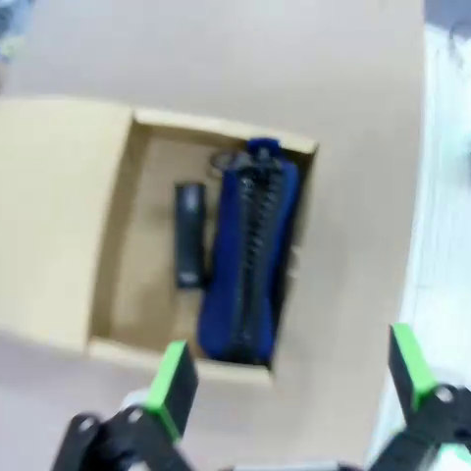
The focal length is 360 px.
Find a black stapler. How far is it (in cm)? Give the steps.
Position in the image: (188, 236)
Edges: (189, 181), (190, 287)
Size in pixels = √((190 − 189)² + (287 − 181)²) = 106 px
True size ≈ 10.8 cm
Depth = focal length × true size / size in pixels = 360 × 10.8 / 106 = 36.7 cm
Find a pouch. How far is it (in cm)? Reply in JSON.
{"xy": [249, 254], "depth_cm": 29.6}
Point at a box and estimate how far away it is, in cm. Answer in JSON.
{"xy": [44, 212], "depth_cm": 27.9}
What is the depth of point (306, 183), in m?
0.350
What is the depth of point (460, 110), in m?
0.614
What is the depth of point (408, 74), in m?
0.451
